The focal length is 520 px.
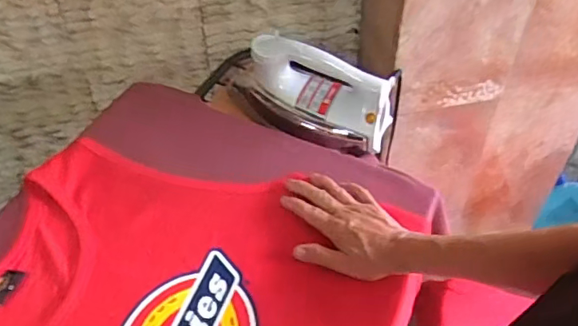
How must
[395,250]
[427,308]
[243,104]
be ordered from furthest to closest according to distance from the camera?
1. [427,308]
2. [243,104]
3. [395,250]

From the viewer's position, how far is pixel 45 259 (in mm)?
558

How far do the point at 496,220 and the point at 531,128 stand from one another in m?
0.265

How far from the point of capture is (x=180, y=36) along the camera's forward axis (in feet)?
2.742

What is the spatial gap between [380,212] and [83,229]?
1.127 ft

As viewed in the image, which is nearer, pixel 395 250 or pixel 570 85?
pixel 395 250

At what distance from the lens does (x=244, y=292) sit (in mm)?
559

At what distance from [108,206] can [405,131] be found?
49.8cm

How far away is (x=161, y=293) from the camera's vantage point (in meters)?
0.552

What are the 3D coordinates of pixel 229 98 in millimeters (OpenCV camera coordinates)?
(-88, -95, 775)

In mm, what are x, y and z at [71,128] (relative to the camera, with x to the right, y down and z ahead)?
(-380, -61, 914)

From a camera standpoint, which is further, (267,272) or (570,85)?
(570,85)

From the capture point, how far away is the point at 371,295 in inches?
22.31

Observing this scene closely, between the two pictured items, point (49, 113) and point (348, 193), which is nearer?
point (348, 193)

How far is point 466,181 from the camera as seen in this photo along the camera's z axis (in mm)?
1039

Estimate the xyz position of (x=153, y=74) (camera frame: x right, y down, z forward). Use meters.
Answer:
(-0.228, -0.148, 0.878)

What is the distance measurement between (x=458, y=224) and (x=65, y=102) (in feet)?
2.672

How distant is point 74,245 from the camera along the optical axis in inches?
22.87

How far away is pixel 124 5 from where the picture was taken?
2.543ft

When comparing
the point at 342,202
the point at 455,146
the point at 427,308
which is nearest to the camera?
the point at 342,202

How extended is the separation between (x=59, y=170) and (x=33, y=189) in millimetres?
38

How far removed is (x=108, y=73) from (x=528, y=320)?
0.727 m

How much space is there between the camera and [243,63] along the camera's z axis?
34.57 inches
